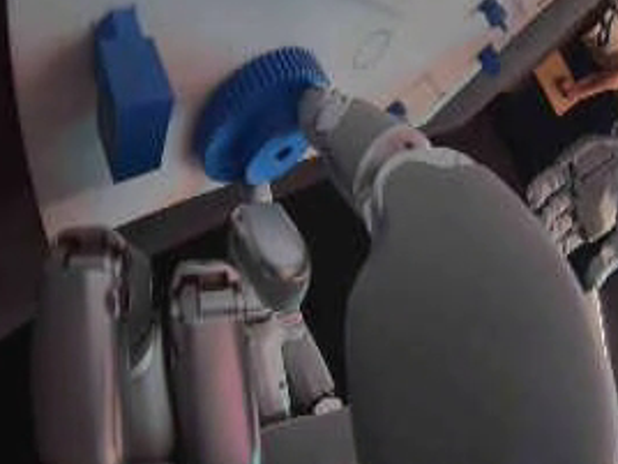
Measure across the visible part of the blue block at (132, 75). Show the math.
Real span: about 3.3 cm
Opposite edges: (127, 7), (141, 173)
Span in the image = sqrt((141 - 127)^2 + (173 - 7)^2) = 167 px
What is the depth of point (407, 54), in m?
0.187
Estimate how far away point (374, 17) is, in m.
0.127
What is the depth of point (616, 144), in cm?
26.4
